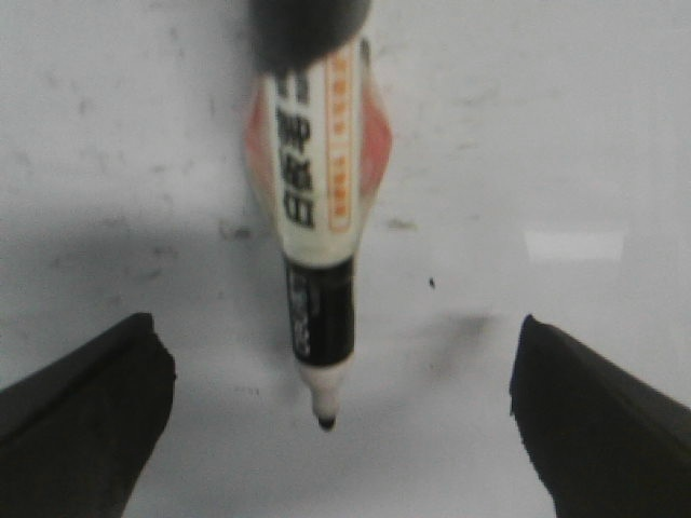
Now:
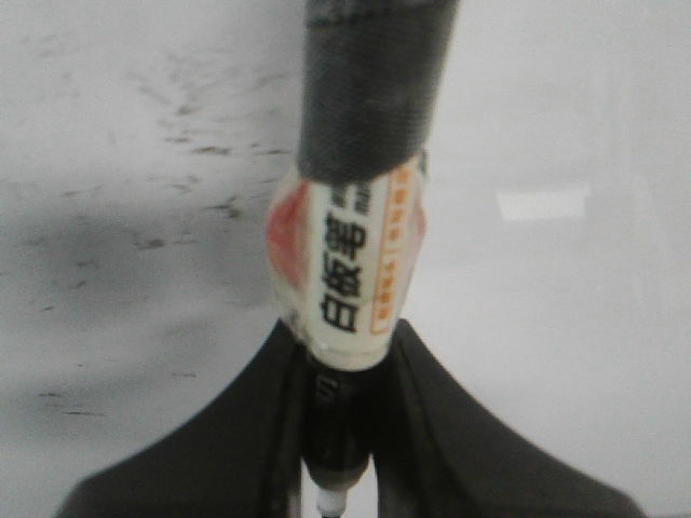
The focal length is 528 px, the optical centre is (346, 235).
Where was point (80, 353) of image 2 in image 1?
hidden
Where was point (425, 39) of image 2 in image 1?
on the gripper
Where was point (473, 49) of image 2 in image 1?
[640, 32]
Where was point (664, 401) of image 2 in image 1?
out of view
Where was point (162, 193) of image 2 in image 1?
hidden
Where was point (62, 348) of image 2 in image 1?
hidden
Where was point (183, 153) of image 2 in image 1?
hidden
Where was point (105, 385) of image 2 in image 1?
hidden
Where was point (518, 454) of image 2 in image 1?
on the gripper
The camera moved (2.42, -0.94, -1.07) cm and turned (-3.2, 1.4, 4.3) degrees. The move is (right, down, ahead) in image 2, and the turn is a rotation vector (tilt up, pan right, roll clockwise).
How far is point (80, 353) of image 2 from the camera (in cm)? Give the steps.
Same point in image 1: hidden, so can't triangulate
Depth ~ 17.3 cm
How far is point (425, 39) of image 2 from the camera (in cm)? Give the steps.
Same point in image 1: it moves with the camera, so can't triangulate
Depth ~ 6.7 cm
